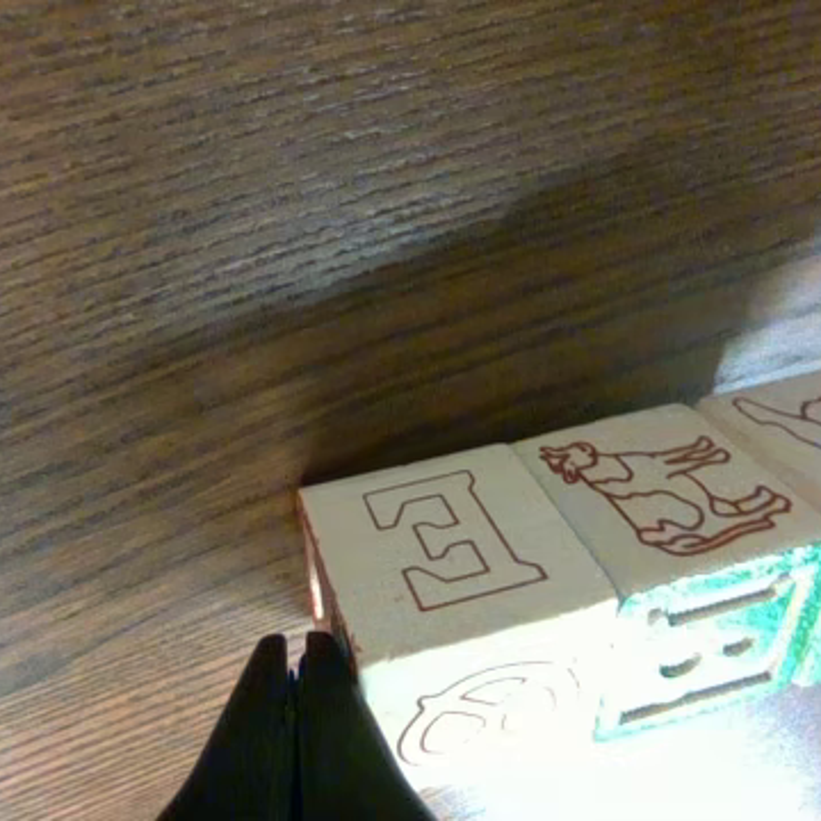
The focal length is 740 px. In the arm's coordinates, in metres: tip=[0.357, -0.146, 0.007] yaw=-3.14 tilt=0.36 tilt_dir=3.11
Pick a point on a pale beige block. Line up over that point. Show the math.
Pale beige block: pixel (464, 591)
Spot straight below the gripper: (258, 588)
Gap right in the picture ≈ 0.017 m
Gap up in the picture ≈ 0.017 m
Picture right, in the arm's axes = (cos(yaw), sin(yaw)) = (cos(-3.14), sin(-3.14)) = (-1.000, -0.002)
Picture up, in the arm's axes = (-sin(yaw), cos(yaw)) = (0.002, -1.000)
Move = gap right × picture right + gap up × picture up = 0.017 × (-1.000, -0.002) + 0.017 × (0.002, -1.000) = (-0.017, -0.017) m
New position = tip + move = (0.357, -0.146) + (-0.017, -0.017) = (0.340, -0.163) m
Distance to move = √((-0.017)² + (-0.017)²) = 0.024 m
Lined up to begin with (within 0.02 m)? 0.024 ≥ 0.02, so no
